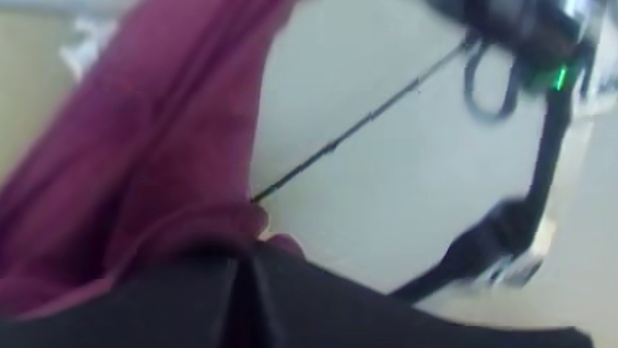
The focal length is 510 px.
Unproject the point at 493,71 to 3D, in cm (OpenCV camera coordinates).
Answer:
(57.5, -30.1, 146.4)

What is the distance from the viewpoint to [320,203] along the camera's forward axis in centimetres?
176.0

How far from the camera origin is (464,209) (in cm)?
162.5

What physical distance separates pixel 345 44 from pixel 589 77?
165.6 cm

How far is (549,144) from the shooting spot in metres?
0.442

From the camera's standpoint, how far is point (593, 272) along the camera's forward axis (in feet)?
5.976

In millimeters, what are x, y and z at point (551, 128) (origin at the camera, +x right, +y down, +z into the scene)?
(222, -36, 424)

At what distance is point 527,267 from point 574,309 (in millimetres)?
1679

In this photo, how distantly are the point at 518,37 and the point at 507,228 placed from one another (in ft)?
0.837

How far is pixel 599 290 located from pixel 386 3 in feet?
4.812

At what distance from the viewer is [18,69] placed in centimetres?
61.4

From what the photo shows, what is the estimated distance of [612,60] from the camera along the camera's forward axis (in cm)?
35.0

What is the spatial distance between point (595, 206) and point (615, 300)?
1.436ft

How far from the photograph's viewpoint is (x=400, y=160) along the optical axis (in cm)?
163.8

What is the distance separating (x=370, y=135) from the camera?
5.395 ft

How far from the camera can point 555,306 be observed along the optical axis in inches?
74.56

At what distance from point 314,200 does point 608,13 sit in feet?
4.813

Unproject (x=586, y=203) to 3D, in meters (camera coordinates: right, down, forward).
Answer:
(1.096, 0.139, 1.783)
